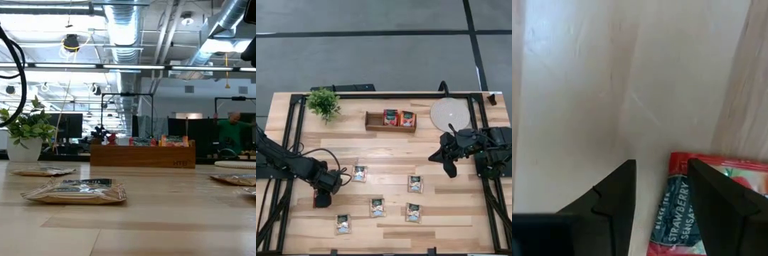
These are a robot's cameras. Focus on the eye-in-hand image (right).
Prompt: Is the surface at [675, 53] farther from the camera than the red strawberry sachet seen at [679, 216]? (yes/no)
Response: No.

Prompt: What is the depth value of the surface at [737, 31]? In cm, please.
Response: 9.8 centimetres, roughly.

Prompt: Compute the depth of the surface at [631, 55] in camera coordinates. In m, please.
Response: Somewhere near 0.097 metres.

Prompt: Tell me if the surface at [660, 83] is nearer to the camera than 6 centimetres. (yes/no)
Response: No.

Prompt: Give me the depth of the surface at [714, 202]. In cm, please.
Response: The camera is 7.5 centimetres from the surface at [714, 202].

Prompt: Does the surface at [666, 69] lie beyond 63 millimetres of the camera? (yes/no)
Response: Yes.

